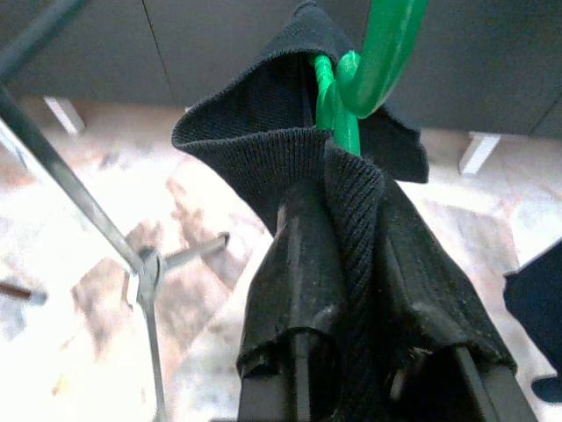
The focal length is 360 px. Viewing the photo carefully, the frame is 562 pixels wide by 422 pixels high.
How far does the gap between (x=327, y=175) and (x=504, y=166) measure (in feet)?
3.704

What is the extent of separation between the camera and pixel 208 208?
3.016 ft

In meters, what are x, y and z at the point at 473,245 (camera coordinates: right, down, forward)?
(0.478, 0.094, 0.872)

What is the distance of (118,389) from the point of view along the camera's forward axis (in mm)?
692

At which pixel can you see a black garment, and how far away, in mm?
[264, 149], 99 mm

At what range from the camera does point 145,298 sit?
575 millimetres

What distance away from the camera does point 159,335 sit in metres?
0.751

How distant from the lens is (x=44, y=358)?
72.3 centimetres

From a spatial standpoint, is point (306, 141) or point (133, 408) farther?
point (133, 408)

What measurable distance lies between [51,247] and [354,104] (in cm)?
98.1

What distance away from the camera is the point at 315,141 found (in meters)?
0.093

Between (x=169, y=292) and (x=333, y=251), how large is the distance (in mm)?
810

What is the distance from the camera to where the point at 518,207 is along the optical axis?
0.932 meters

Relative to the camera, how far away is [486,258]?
0.856m

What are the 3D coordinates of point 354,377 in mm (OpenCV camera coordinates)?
(13, 29, 61)

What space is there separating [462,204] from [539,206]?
0.208m

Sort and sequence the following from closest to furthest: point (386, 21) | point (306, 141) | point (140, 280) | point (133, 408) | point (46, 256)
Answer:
1. point (386, 21)
2. point (306, 141)
3. point (140, 280)
4. point (133, 408)
5. point (46, 256)

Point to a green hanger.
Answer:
(370, 69)
